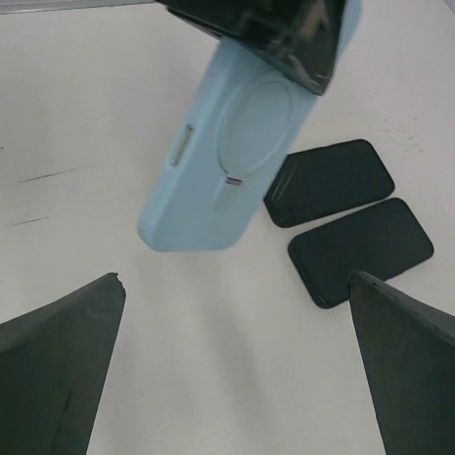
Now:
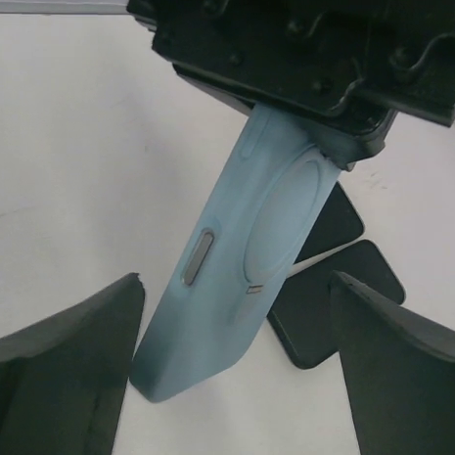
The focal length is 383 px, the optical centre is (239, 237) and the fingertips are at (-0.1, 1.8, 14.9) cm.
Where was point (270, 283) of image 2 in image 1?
[250, 181]
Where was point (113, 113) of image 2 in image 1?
[164, 85]
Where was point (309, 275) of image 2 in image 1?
[334, 228]
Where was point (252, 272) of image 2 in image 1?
[229, 165]
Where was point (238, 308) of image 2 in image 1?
[219, 195]
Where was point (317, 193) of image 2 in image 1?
[291, 110]
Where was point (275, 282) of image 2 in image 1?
[257, 182]
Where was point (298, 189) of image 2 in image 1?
[271, 106]
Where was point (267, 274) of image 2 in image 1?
[247, 172]
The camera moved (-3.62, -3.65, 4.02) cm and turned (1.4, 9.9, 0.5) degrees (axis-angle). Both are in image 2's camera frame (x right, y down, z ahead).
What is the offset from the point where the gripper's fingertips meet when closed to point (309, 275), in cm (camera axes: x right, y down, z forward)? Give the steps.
In image 1: (334, 228)
Lens distortion: small
With the camera's turn undone = (334, 228) rotated by (-1.4, -9.9, -0.5) degrees = (266, 237)
Disparity in x = 266 - 309 = -43 px
Pixels from centre = 266 - 239 = 27 px
Depth = (focal length × move right - pixels from centre × move ahead) / disparity = (383 × (-3.62) - 27 × 4.02) / (-43) = (-1386.46 - 108.54) / (-43) = -1495 / (-43) = 34.8 cm
Right of the camera = (x - centre x) × depth / focal length = (309 - 239) × 34.8 / 383 = 6.4 cm
Down from the camera = (y - centre y) × depth / focal length = (275 - 237) × 34.8 / 383 = 3.5 cm
Offset = (right, down, depth) - fingertips = (6.4, 3.5, 34.8) - (-0.1, 1.8, 14.9) = (6.5, 1.7, 19.9) cm
Is that point where the fingertips would close? no
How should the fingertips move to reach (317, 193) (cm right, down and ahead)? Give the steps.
In image 1: (291, 110)
Lens distortion: small
With the camera's turn undone = (291, 110) rotated by (-1.4, -9.9, -0.5) degrees = (223, 121)
Disparity in x = 223 - 317 = -94 px
Pixels from centre = 223 - 239 = -16 px
Depth = (focal length × move right - pixels from centre × move ahead) / disparity = (383 × (-3.62) - (-16) × 4.02) / (-94) = (-1386.46 - (-64.32)) / (-94) = -1322.14 / (-94) = 14.1 cm
Right of the camera = (x - centre x) × depth / focal length = (317 - 239) × 14.1 / 383 = 2.9 cm
Down from the camera = (y - centre y) × depth / focal length = (193 - 237) × 14.1 / 383 = -1.6 cm
Offset = (right, down, depth) - fingertips = (2.9, -1.6, 14.1) - (-0.1, 1.8, 14.9) = (3.0, -3.4, -0.8) cm
Is that point where the fingertips would close? no
